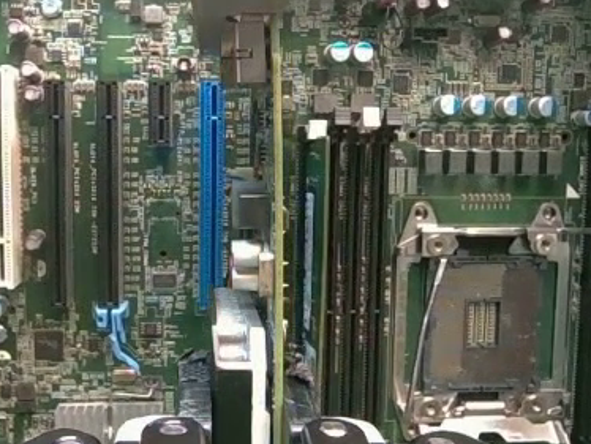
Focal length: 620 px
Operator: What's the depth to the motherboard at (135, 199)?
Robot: The estimated depth of the motherboard at (135, 199) from the camera is 10 inches.
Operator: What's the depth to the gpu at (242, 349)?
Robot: The estimated depth of the gpu at (242, 349) from the camera is 5 inches.
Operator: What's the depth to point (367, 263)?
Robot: The estimated depth of point (367, 263) from the camera is 11 inches.
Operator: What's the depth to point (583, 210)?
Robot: The estimated depth of point (583, 210) from the camera is 11 inches.
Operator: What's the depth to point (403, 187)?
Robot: The estimated depth of point (403, 187) from the camera is 11 inches.
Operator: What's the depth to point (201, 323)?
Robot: The estimated depth of point (201, 323) from the camera is 10 inches.
